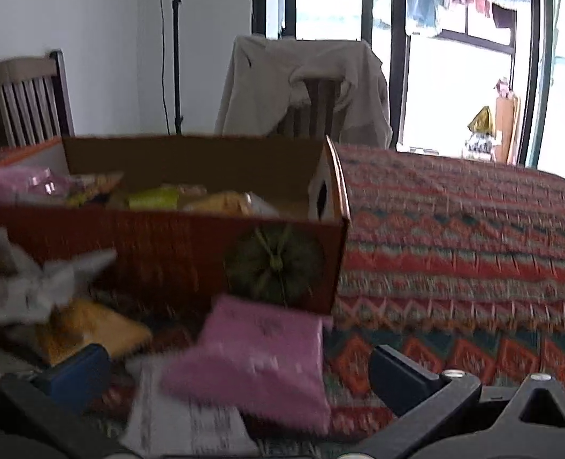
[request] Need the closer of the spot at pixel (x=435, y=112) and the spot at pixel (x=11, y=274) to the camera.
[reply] The spot at pixel (x=11, y=274).
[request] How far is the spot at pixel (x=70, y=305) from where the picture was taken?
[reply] About 192 mm.
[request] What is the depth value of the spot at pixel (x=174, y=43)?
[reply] About 1598 mm.
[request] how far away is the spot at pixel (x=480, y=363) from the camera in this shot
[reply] About 209 mm.
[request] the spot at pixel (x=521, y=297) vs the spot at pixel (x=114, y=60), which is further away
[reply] The spot at pixel (x=114, y=60).
